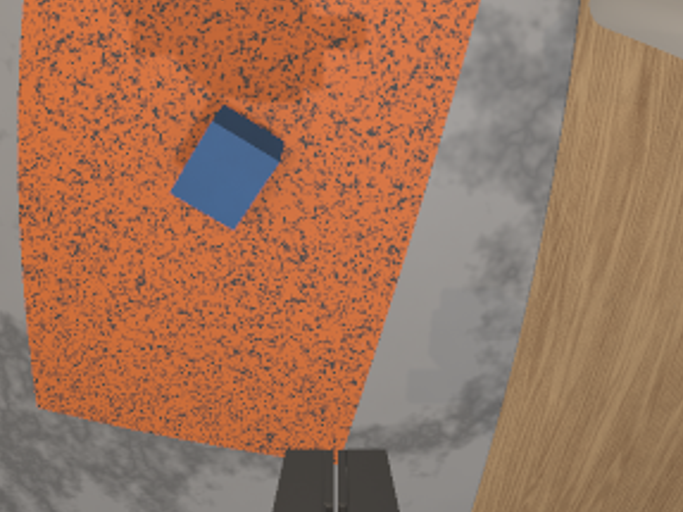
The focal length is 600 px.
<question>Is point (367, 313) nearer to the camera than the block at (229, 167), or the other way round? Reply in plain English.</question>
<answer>The block at (229, 167) is closest.</answer>
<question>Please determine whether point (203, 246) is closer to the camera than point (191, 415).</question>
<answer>yes</answer>
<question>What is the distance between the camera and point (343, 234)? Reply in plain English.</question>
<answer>Close to 37.3 centimetres.</answer>
